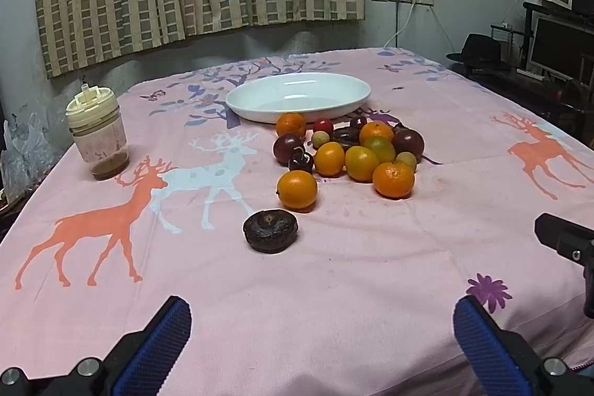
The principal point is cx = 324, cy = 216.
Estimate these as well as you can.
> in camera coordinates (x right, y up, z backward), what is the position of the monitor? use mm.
(1203, 848, -1119)
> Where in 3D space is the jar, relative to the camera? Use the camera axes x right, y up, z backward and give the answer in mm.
(-302, 125, -332)
